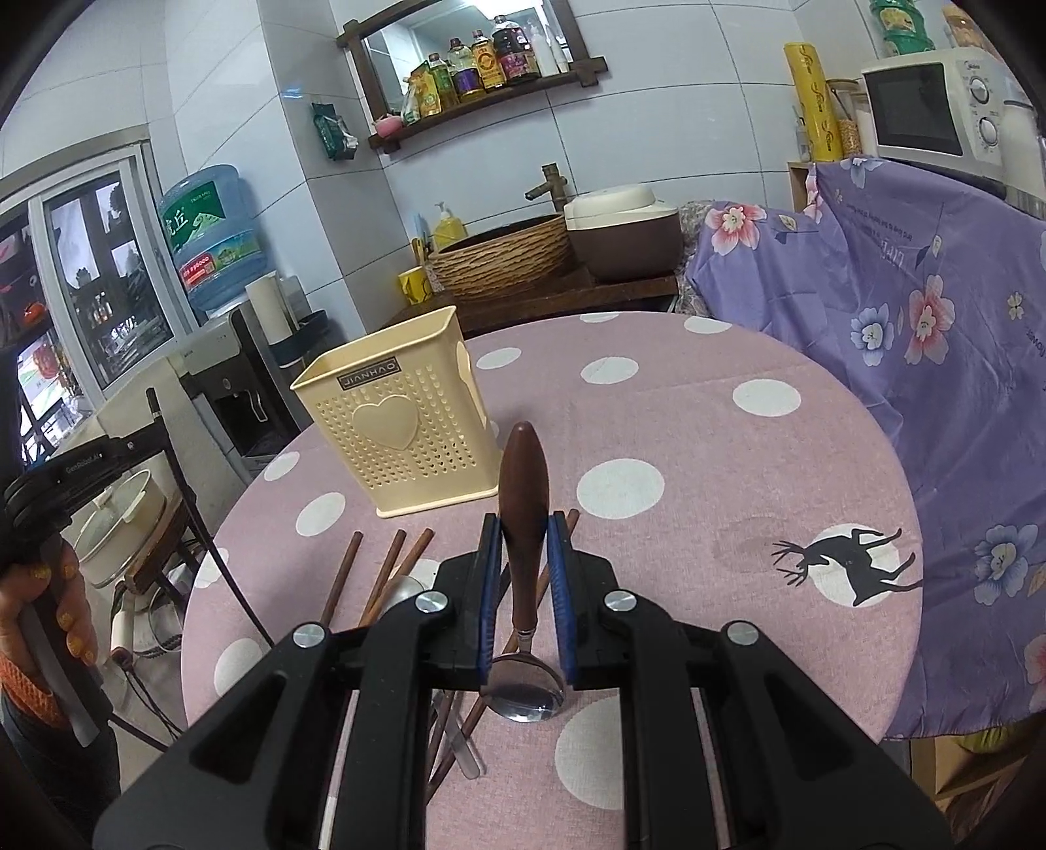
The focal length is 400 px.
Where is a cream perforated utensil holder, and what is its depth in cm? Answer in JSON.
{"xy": [393, 397], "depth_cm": 29.5}
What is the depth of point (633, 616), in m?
0.07
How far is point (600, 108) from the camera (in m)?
0.90
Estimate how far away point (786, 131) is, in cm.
77.8
